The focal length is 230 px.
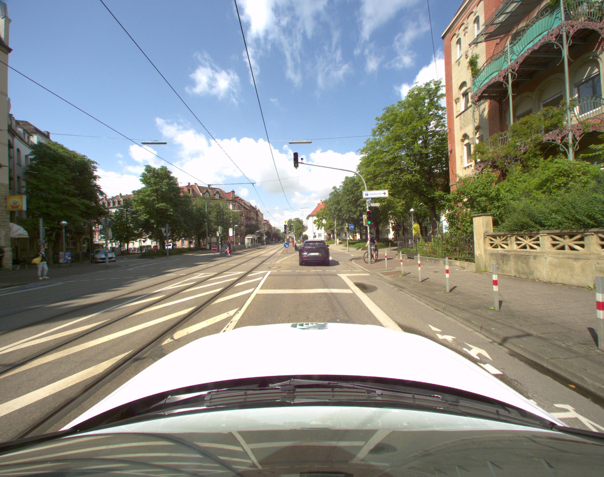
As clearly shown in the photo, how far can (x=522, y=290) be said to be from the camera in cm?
534

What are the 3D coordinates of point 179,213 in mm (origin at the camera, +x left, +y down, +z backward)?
(21681, -4018, -38620)

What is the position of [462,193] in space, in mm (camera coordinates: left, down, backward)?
(-6365, -1748, -9183)

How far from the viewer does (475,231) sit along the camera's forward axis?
27.1 feet

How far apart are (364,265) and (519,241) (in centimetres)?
682

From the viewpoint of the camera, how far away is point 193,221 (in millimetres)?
39945

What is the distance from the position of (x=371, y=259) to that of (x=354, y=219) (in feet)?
69.7

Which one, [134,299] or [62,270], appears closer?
[134,299]

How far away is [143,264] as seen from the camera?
1979 centimetres

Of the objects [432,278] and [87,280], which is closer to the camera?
[432,278]

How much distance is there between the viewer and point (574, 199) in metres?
5.45

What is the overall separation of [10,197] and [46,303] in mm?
16453

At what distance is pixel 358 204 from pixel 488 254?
25301 millimetres

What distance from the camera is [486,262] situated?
7.91 meters

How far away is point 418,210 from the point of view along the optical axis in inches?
1769

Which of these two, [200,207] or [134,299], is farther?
[200,207]

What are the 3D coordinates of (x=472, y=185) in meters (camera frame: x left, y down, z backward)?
(-6.31, -1.93, -8.58)

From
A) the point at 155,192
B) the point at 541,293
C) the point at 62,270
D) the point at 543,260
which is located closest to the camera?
the point at 541,293

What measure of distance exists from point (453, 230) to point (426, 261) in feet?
7.27

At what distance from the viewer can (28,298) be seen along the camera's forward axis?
7.25 metres

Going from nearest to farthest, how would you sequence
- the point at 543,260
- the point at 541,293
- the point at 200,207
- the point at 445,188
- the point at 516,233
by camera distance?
1. the point at 541,293
2. the point at 543,260
3. the point at 516,233
4. the point at 445,188
5. the point at 200,207

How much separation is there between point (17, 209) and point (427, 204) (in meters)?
32.0

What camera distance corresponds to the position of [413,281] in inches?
284
